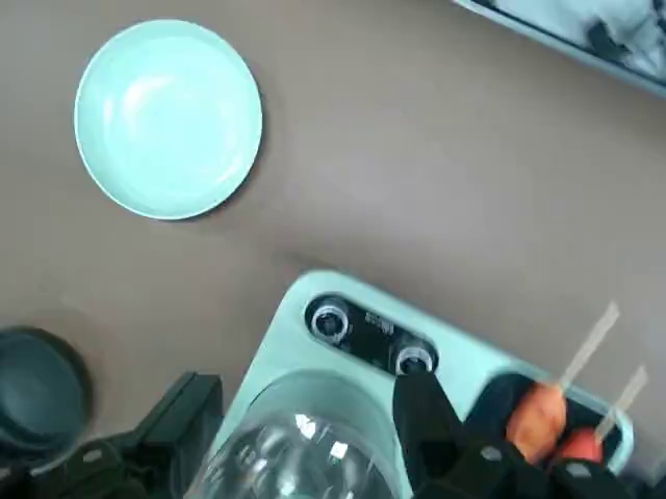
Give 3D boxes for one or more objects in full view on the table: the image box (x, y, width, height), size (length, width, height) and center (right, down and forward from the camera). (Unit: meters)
1. mint green plate: [74, 20, 188, 199]; [0.194, 0.194, 0.019]; [-0.171, -0.133, 0.422] m

